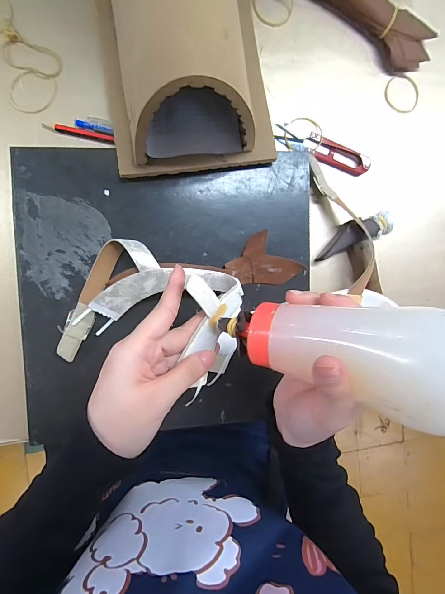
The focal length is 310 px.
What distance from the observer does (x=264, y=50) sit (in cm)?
34.8

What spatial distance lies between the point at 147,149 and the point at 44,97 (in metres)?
0.131

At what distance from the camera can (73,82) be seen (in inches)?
12.65

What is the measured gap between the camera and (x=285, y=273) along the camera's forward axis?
1.094ft

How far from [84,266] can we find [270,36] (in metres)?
0.329

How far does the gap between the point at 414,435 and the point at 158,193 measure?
1380 millimetres

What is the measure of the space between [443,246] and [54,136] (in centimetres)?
47.6

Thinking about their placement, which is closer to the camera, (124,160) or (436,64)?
(124,160)

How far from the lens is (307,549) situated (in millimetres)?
244

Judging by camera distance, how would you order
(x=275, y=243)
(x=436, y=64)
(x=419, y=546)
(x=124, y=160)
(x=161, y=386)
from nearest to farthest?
(x=161, y=386) → (x=124, y=160) → (x=275, y=243) → (x=436, y=64) → (x=419, y=546)

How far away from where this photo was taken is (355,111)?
0.368 meters

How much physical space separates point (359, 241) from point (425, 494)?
1.365m

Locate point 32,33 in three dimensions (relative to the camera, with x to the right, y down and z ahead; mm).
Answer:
(-192, -266, 312)

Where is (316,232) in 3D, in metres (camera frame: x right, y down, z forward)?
(0.117, -0.080, 0.382)

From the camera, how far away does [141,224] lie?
1.049 ft

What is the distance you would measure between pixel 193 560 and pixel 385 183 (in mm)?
429

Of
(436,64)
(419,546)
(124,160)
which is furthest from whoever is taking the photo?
(419,546)

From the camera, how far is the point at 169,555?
0.745ft

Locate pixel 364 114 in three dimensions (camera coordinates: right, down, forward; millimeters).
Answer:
(171, -219, 370)

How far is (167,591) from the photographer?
0.665ft

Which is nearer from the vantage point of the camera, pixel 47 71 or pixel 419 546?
pixel 47 71

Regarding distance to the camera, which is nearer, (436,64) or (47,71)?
(47,71)

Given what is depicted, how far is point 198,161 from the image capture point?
0.315 m
